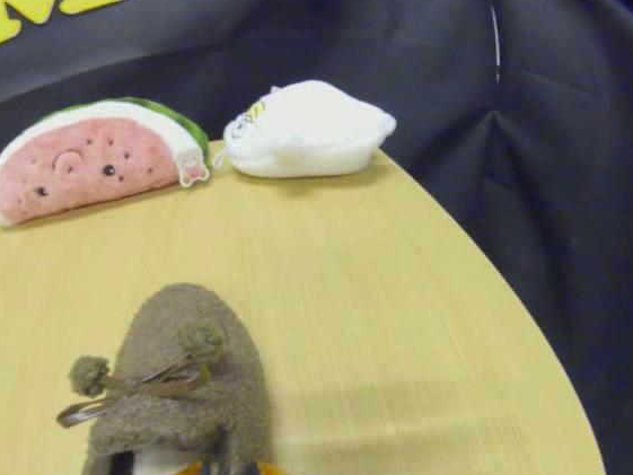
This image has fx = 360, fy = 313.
Q: Compare the depth of the white plush located at [306, 129] and the round wooden table located at [412, 344]; which is closer to the camera?
A: round wooden table
Q: How far from the camera would you say the point at [325, 318] is? (in centimeters) Number only.
A: 25.0
Q: Can you tell how far the watermelon plush located at [90, 159] is from the camera? (in centimeters) Number only.
A: 36.5
